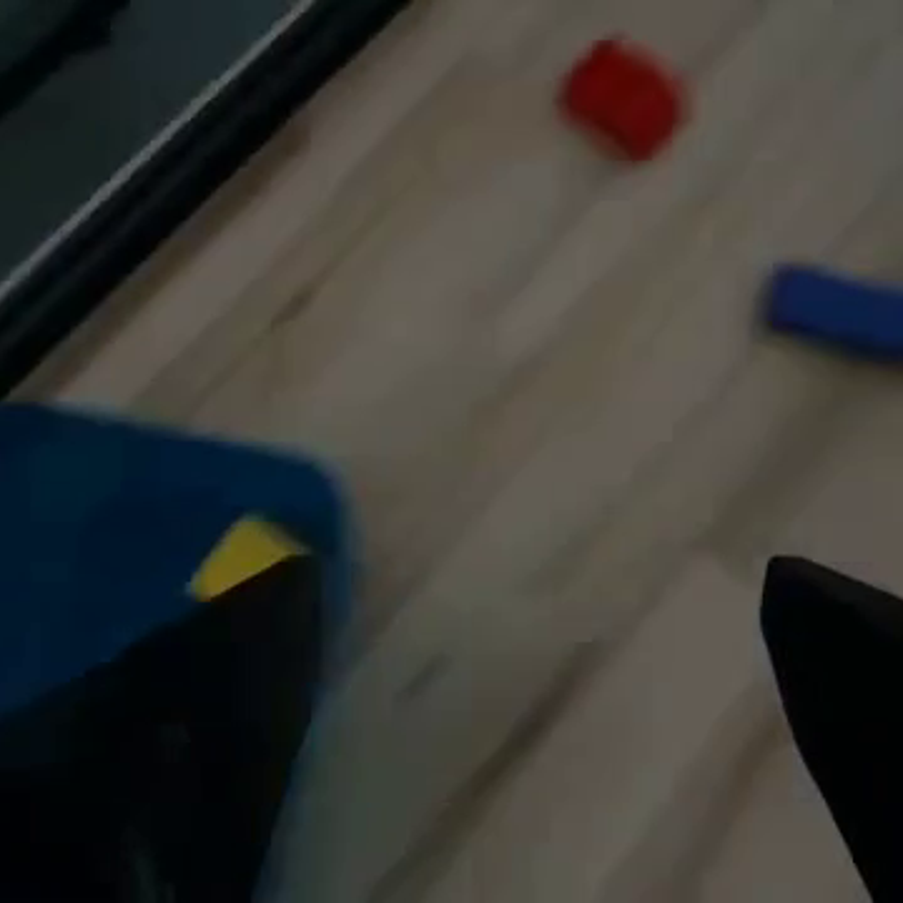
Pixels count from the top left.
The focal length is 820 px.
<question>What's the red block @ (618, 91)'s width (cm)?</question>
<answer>5</answer>
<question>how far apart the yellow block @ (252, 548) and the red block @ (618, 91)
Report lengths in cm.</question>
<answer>24</answer>
